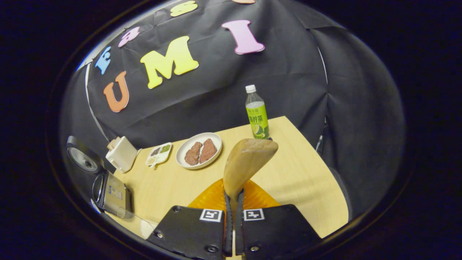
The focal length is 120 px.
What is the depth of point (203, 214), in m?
0.058
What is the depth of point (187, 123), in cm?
65.9
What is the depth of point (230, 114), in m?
0.640
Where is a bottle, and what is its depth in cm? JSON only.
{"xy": [255, 108], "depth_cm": 32.5}
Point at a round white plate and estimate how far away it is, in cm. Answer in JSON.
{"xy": [203, 136], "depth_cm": 50.6}
